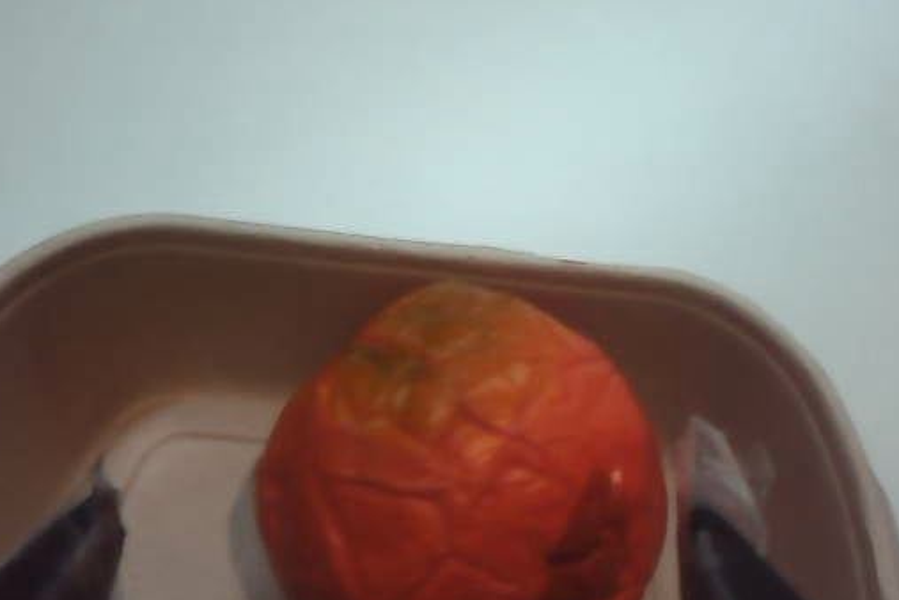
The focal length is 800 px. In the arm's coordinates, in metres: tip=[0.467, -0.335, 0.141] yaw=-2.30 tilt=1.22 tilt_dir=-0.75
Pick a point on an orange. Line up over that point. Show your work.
Orange: pixel (467, 464)
Where the gripper would land: (388, 595)
Offset right in the image ≈ 0.011 m
Offset up in the image ≈ 0.016 m
Image right, in the arm's axes = (cos(yaw), sin(yaw)) = (cos(-2.30), sin(-2.30)) = (-0.666, -0.746)
Image up, in the arm's axes = (-sin(yaw), cos(yaw)) = (0.746, -0.666)
Move = offset right · image right + offset up · image up = 0.011 · (-0.666, -0.746) + 0.016 · (0.746, -0.666) = (0.005, -0.019) m
Target = tip + move = (0.467, -0.335) + (0.005, -0.019) = (0.472, -0.354) m
Distance to move = √(0.005² + (-0.019)²) = 0.01965 m
Lined up before moving (within 0.02 m)? 0.01965 < 0.02, so yes
